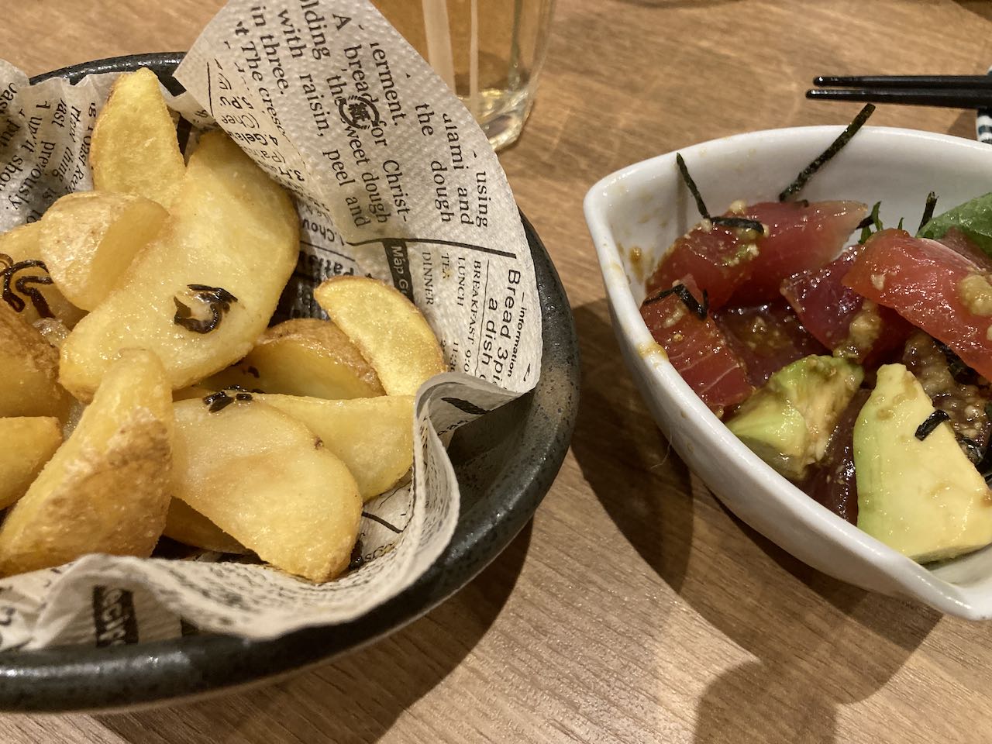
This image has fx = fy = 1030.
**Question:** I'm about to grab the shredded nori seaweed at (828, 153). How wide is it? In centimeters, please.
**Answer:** 0.3

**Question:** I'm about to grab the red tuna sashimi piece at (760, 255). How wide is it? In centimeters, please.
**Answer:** 2.5

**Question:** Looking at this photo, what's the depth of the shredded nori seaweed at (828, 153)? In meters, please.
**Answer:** 0.276

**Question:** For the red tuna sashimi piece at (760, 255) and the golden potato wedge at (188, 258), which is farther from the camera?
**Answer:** red tuna sashimi piece

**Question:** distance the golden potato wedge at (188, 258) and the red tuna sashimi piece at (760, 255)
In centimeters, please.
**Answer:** 14.0

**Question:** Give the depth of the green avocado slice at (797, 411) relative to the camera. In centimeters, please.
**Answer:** 23.6

